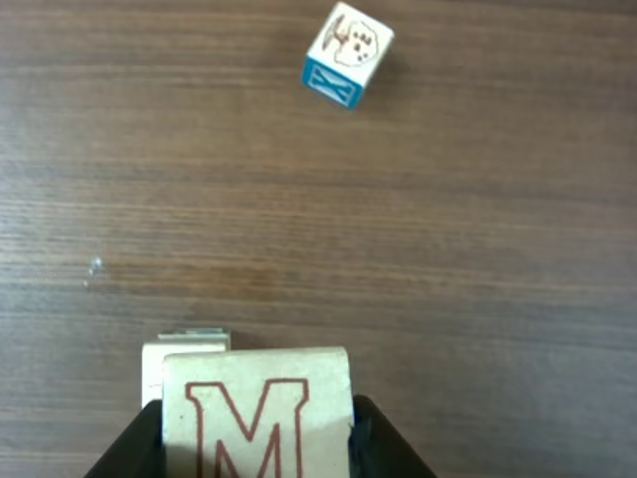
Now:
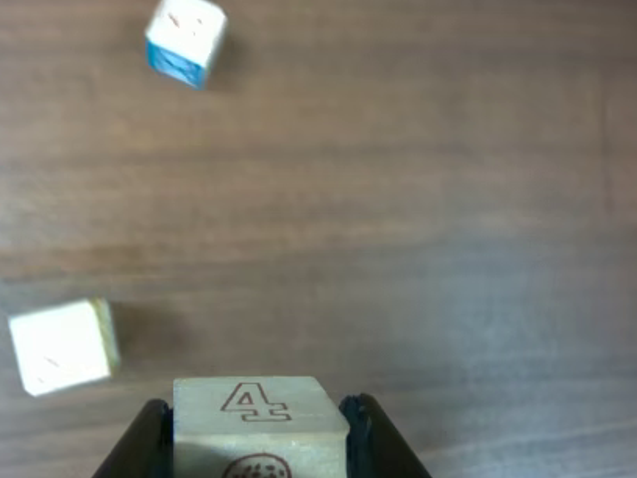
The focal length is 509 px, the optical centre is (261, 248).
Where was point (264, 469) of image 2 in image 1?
moved
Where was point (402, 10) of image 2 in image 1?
[591, 36]
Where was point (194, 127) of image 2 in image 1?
[340, 150]
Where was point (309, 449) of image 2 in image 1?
moved
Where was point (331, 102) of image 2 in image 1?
[496, 135]
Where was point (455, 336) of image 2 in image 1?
[613, 421]
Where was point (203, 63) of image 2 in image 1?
[362, 82]
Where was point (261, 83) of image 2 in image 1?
[419, 108]
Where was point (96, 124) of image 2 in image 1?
[239, 138]
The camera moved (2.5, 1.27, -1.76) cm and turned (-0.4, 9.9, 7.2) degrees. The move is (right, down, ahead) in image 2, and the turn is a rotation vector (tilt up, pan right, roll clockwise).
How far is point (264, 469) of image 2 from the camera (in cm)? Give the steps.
Match in image 1: it moved, so can't triangulate
Depth ≈ 8.1 cm
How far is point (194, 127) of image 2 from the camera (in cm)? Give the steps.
Match in image 1: (340, 150)
Lens distortion: small
With the camera's turn undone = (340, 150) rotated by (0.4, -9.9, -7.2) degrees = (239, 144)
Disparity in x = 239 − 194 = 45 px
Pixels from centre = 239 − 261 = -22 px
Depth = (focal length × move right − pixels from centre × move ahead) ÷ disparity = (509 × 2.5 − (-22) × (-1.76)) ÷ 45 = (1272.5 − 38.72) ÷ 45 = 1233.78 ÷ 45 = 27.4 cm
